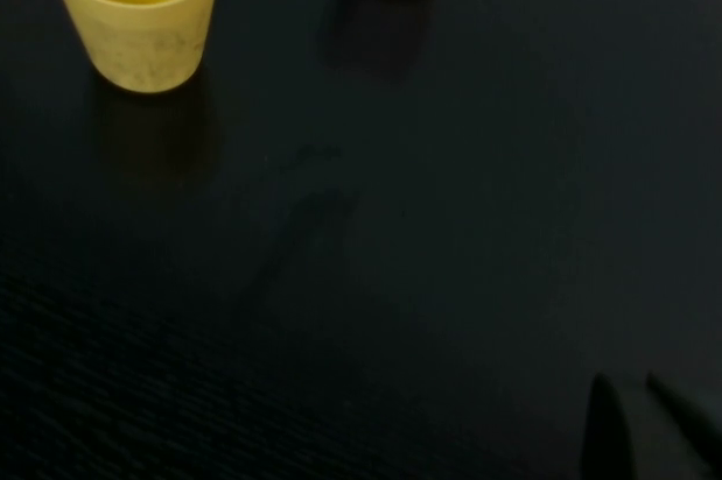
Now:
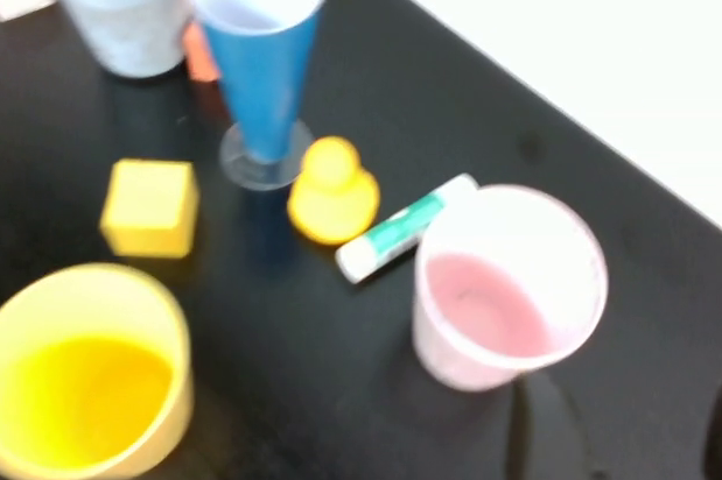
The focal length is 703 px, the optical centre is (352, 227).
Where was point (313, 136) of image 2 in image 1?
out of view
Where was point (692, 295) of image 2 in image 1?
out of view
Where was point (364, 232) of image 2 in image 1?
out of view
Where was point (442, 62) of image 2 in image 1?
out of view
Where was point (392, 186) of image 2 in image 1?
out of view
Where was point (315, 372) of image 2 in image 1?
[294, 1]
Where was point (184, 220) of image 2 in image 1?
out of view
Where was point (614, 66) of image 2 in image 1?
out of view
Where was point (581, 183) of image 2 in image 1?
out of view
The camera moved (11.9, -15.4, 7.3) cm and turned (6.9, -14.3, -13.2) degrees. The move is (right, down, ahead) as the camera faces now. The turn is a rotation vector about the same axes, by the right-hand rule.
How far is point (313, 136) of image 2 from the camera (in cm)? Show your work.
Match in image 1: out of view, so can't triangulate
Estimated depth ≈ 43.8 cm
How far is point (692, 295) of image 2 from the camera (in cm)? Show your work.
Match in image 1: out of view, so can't triangulate
Estimated depth ≈ 41.1 cm
